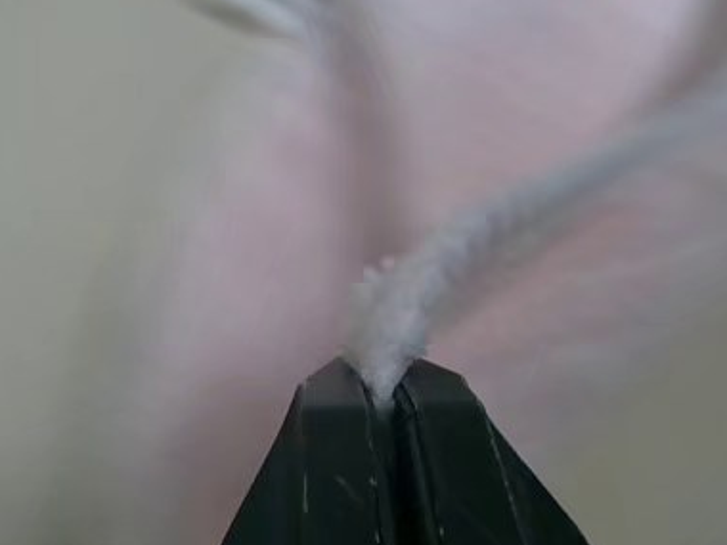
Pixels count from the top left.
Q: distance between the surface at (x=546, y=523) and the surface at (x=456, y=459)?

1.0 cm.

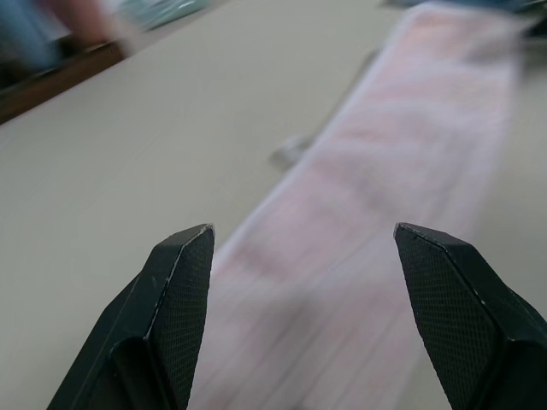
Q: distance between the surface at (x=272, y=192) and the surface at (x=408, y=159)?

9.6 cm.

